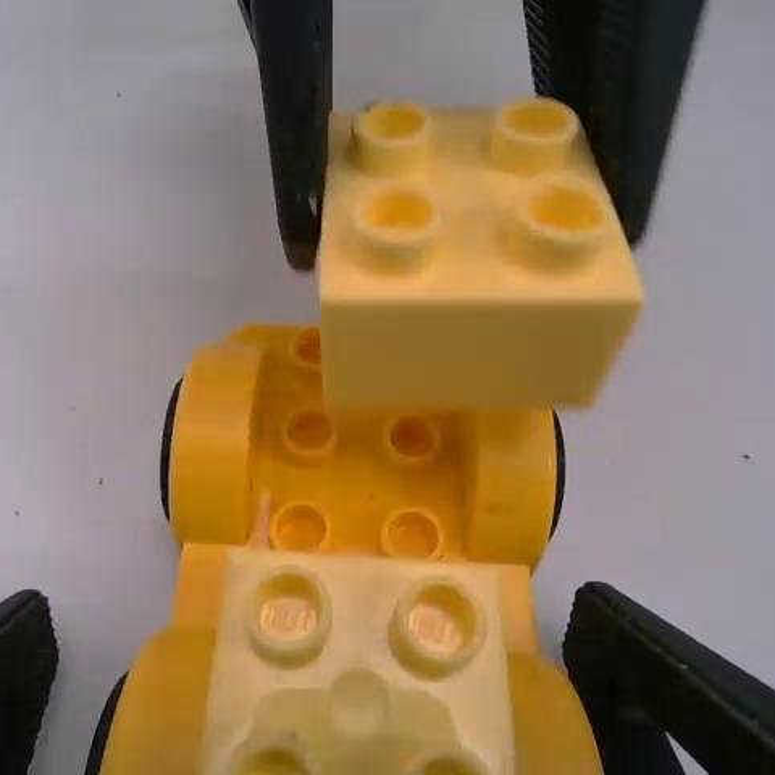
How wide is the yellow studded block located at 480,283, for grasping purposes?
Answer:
approximately 3.2 cm
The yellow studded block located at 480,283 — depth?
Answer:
approximately 6.3 cm
